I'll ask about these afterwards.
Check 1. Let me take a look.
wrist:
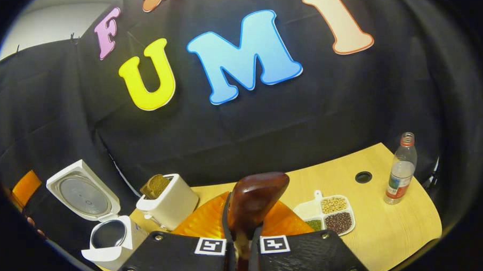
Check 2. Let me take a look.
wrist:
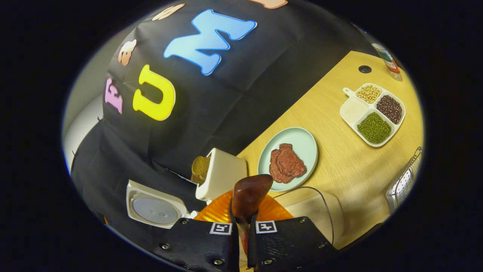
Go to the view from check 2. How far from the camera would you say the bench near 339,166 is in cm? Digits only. 19.3
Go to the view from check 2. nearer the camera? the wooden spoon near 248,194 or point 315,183 wooden spoon near 248,194
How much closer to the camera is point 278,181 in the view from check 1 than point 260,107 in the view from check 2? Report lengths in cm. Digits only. 40.5
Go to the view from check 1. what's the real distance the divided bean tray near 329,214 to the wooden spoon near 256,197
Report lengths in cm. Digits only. 40.6
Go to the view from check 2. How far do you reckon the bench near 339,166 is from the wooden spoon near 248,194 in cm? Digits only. 23.8
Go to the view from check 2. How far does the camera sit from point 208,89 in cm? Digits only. 45.3
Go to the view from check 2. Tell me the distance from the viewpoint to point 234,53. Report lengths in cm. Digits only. 34.5
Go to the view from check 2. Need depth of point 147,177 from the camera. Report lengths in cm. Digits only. 68.7
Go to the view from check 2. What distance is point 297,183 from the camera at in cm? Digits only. 24.8
